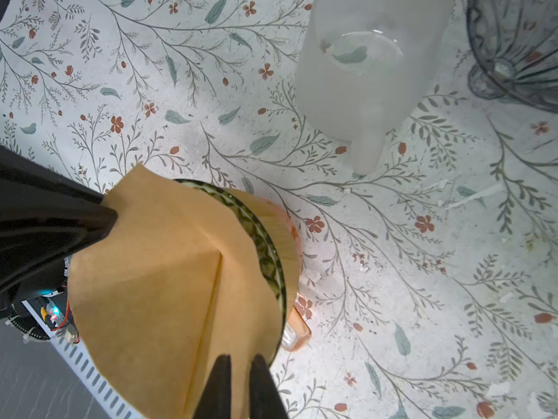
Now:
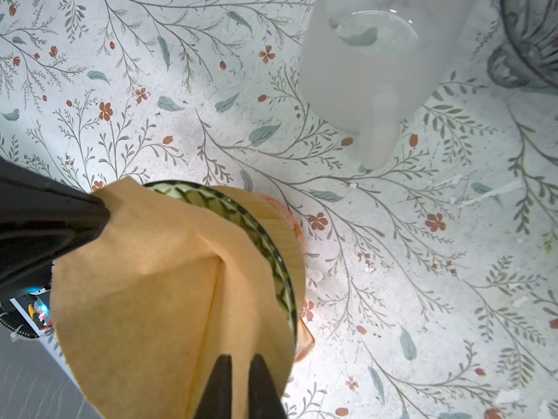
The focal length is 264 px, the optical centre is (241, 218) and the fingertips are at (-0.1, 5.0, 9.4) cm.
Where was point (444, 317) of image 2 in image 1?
[435, 313]
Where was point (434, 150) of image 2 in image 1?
[421, 156]
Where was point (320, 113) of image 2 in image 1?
[315, 124]
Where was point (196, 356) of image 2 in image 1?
[197, 341]
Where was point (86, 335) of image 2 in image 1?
[99, 317]
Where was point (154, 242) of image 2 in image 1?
[160, 235]
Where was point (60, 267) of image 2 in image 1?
[76, 258]
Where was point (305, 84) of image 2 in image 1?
[301, 98]
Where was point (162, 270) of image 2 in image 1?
[167, 261]
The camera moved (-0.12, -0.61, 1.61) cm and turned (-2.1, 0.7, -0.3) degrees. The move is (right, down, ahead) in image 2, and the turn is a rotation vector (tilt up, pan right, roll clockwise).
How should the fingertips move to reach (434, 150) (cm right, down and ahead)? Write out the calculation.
In image 1: (421, 156)
Lens distortion: small
With the camera's turn undone = (421, 156) rotated by (2.1, -0.7, 0.3) degrees = (418, 147)
Shift in x = 418 - 434 = -16 px
Pixels from centre = 418 - 241 = 177 px
Depth = (focal length * move right - pixels from centre * move ahead) / shift = (264 * (-0.12) - 177 * 1.61) / (-16) = (-31.68 - 284.97) / (-16) = -316.65 / (-16) = 19.8 cm
Right of the camera ~ 14.6 cm
Down from the camera ~ -4.9 cm
From the fingertips = (right, down, depth) - fingertips = (14.6, -4.9, 19.8) - (-0.1, 5.0, 9.4) = (14.7, -9.9, 10.4) cm
Is that point where the fingertips would close? no
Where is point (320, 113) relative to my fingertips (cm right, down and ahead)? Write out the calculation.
In image 1: (315, 124)
Lens distortion: small
With the camera's turn undone = (315, 124) rotated by (2.1, -0.7, 0.3) degrees = (313, 114)
Shift in x = 313 - 320 = -7 px, too small to triangulate
Depth by eye ~ 21.5 cm
Right of the camera ~ 6.5 cm
Down from the camera ~ -8.1 cm
From the fingertips = (right, down, depth) - fingertips = (6.5, -8.1, 21.5) - (-0.1, 5.0, 9.4) = (6.6, -13.1, 12.1) cm
Is that point where the fingertips would close? no
